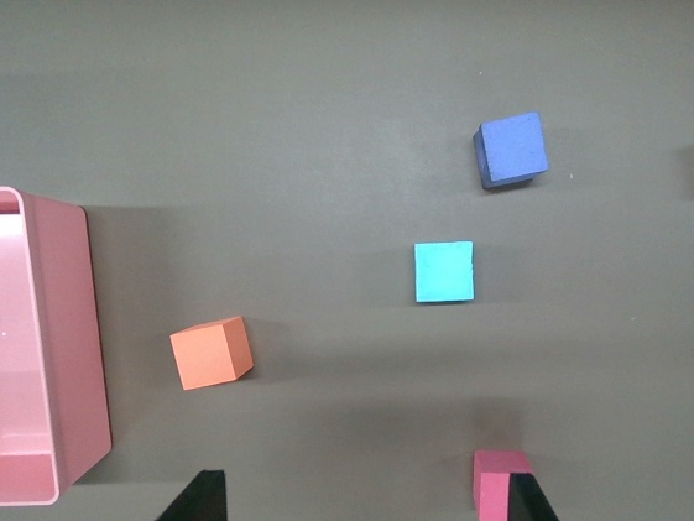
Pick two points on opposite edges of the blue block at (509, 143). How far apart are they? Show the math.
Real span: about 6.3 cm
Edge pixels: (504, 119), (517, 182)
Span in the image = sqrt((517 - 504)^2 + (182 - 119)^2) = 64 px
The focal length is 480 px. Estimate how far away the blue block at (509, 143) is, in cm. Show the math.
Distance = focal length * real span / span in the image = 480 * 6.3 / 64 = 47.2 cm
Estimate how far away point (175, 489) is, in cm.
59.4
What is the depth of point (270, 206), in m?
0.551
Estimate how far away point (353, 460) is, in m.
0.584
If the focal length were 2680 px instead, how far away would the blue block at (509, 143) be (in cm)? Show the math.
Distance = focal length * real span / span in the image = 2680 * 6.3 / 64 = 263.8 cm
